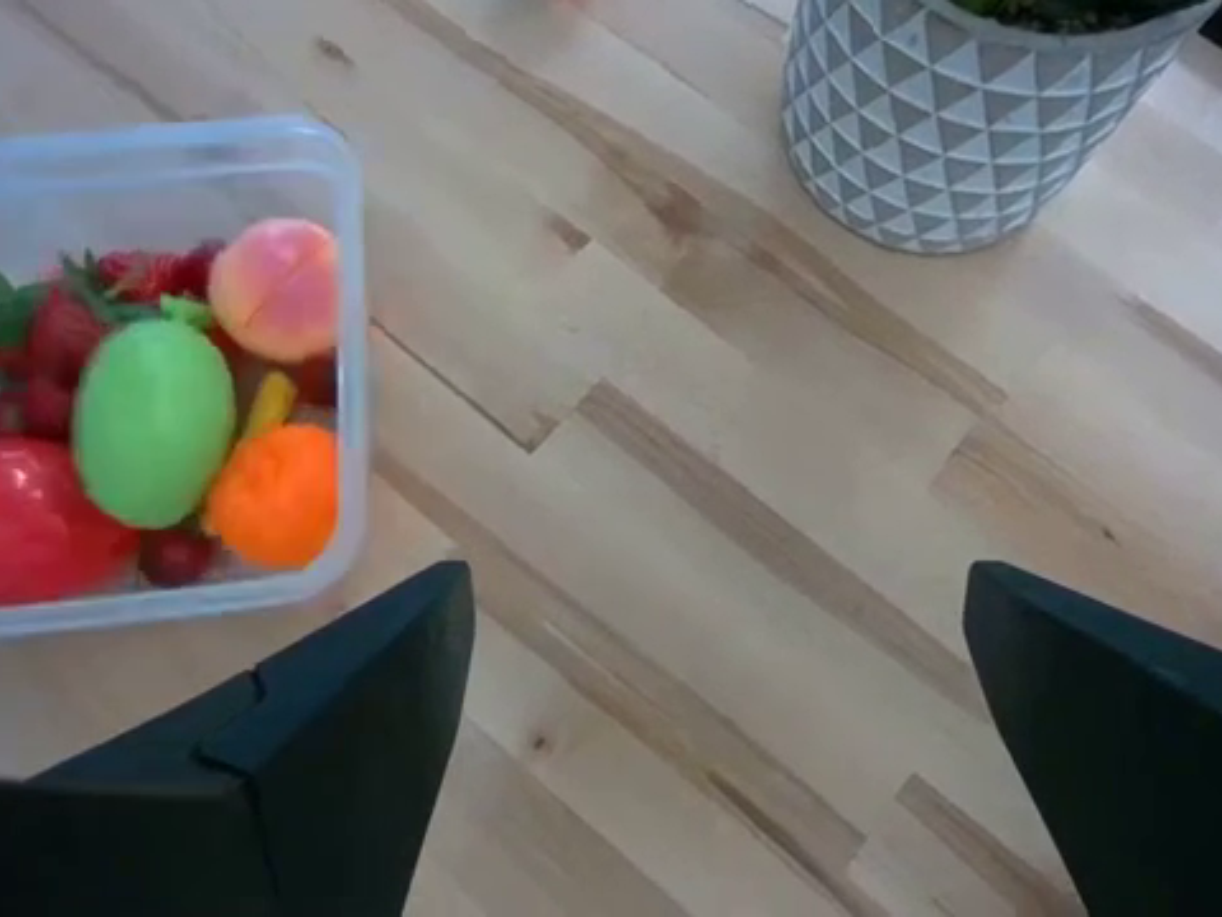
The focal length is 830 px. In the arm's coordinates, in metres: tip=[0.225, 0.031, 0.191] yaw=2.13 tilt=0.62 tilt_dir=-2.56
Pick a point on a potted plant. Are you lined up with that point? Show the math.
Potted plant: pixel (955, 98)
Where the gripper would land if lowered vertically: (699, 650)
Offset right in the image ≈ 0.082 m
Offset up in the image ≈ 0.173 m
Image right, in the arm's axes = (cos(yaw), sin(yaw)) = (cos(2.13), sin(2.13)) = (-0.531, 0.848)
Image up, in the arm's axes = (-sin(yaw), cos(yaw)) = (-0.848, -0.531)
Move = offset right · image right + offset up · image up = 0.082 · (-0.531, 0.848) + 0.173 · (-0.848, -0.531) = (-0.190, -0.022) m
New position = tip + move = (0.225, 0.031) + (-0.190, -0.022) = (0.035, 0.009) m
Length of the move = √((-0.190)² + (-0.022)²) = 0.191 m
Lined up (within 0.02 m)? 0.191 ≥ 0.02, so no
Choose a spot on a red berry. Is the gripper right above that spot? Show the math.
Red berry: pixel (174, 548)
Where the gripper would land if lowered vertically: (699, 650)
Offset right in the image ≈ -0.184 m
Offset up in the image ≈ 0.032 m
Image right, in the arm's axes = (cos(yaw), sin(yaw)) = (cos(2.13), sin(2.13)) = (-0.531, 0.848)
Image up, in the arm's axes = (-sin(yaw), cos(yaw)) = (-0.848, -0.531)
Move = offset right · image right + offset up · image up = -0.184 · (-0.531, 0.848) + 0.032 · (-0.848, -0.531) = (0.071, -0.173) m
New position = tip + move = (0.225, 0.031) + (0.071, -0.173) = (0.296, -0.142) m
Length of the move = √(0.071² + (-0.173)²) = 0.187 m
Lined up (within 0.02 m)? 0.187 ≥ 0.02, so no
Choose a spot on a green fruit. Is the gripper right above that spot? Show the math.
Green fruit: pixel (156, 385)
Where the gripper would land if lowered vertically: (699, 650)
Offset right in the image ≈ -0.175 m
Offset up in the image ≈ 0.078 m
Image right, in the arm's axes = (cos(yaw), sin(yaw)) = (cos(2.13), sin(2.13)) = (-0.531, 0.848)
Image up, in the arm's axes = (-sin(yaw), cos(yaw)) = (-0.848, -0.531)
Move = offset right · image right + offset up · image up = -0.175 · (-0.531, 0.848) + 0.078 · (-0.848, -0.531) = (0.027, -0.190) m
New position = tip + move = (0.225, 0.031) + (0.027, -0.190) = (0.252, -0.159) m
Length of the move = √(0.027² + (-0.190)²) = 0.192 m
Lined up (within 0.02 m)? 0.192 ≥ 0.02, so no
